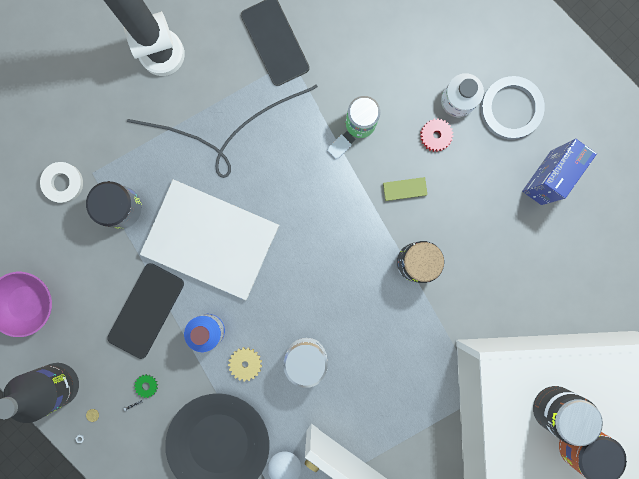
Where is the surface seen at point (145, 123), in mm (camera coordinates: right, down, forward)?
(-303, -202, 1789)

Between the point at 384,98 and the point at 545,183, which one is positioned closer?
the point at 545,183

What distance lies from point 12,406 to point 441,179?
80.4 cm

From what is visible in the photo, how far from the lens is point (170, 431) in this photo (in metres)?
1.759

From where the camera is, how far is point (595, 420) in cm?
137.2

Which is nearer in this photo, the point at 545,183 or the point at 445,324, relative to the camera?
the point at 545,183

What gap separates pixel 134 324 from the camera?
1.777m

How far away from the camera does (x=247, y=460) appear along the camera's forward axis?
5.814 feet

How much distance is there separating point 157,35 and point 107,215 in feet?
0.992

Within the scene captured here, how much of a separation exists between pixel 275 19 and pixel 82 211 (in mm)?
473

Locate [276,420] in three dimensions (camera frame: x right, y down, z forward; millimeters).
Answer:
(-75, 314, 1781)

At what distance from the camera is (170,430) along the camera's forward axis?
1.758m

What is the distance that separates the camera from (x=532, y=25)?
1801 millimetres

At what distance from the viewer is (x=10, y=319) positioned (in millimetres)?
1777

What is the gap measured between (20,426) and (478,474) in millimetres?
1328

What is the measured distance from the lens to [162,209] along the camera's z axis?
176.9 centimetres
